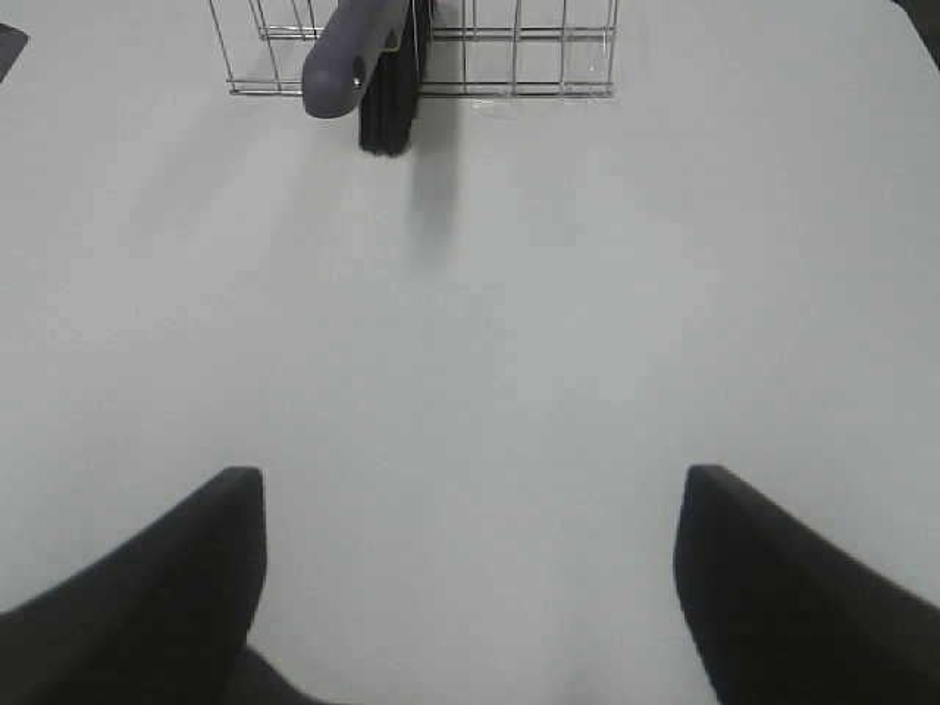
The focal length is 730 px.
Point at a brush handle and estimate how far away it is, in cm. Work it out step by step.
Location: (363, 28)
Edge pixels: (321, 34), (373, 67)
Size in the image = √((373 - 321)² + (67 - 34)²) = 62 px
Actual size ≈ 3.0 cm
Depth = focal length × actual size / size in the image = 730 × 3.0 / 62 = 35.3 cm
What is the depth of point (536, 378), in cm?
41.0
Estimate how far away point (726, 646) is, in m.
0.10
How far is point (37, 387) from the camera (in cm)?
41.5
